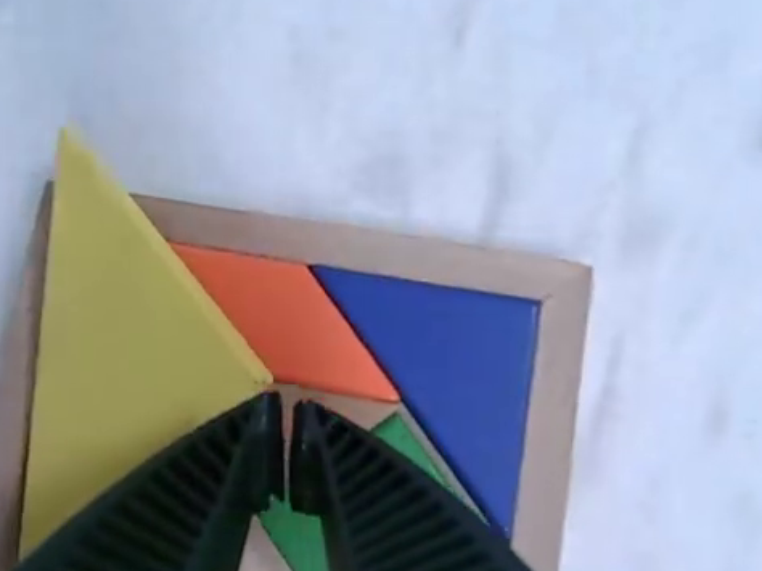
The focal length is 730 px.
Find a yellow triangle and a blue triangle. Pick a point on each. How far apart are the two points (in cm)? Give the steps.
Yellow triangle: pixel (114, 356), depth: about 15.5 cm
Blue triangle: pixel (442, 356), depth: about 15.5 cm
Gap in the image plane: about 7.0 cm
Depth gap = 15.5 - 15.5 = 0.0 cm
Distance = sqrt(gap in the image plane^2 + depth gap^2) = sqrt(7.0^2 + 0.0^2) = 7.0 cm
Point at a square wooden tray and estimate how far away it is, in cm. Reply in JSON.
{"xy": [558, 422], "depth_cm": 15.2}
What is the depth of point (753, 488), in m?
0.153
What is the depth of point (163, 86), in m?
0.174
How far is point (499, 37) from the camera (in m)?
0.170
